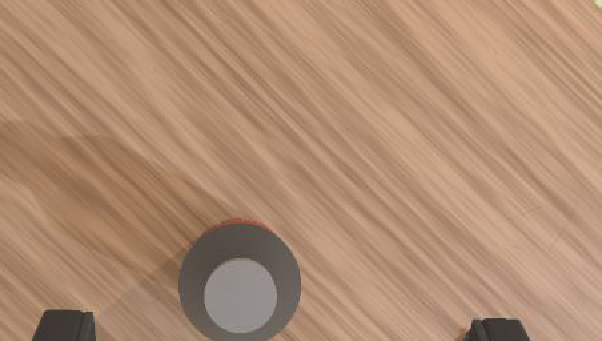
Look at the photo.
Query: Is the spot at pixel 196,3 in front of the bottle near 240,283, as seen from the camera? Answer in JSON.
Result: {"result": false}
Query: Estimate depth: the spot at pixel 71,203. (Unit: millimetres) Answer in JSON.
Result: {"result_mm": 468}
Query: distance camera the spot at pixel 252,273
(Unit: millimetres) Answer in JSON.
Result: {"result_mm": 336}
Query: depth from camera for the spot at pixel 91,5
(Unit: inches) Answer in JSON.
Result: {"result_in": 18.6}
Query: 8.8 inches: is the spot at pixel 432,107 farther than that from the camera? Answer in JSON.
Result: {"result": true}
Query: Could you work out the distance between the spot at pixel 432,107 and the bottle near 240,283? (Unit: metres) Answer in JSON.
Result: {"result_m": 0.200}
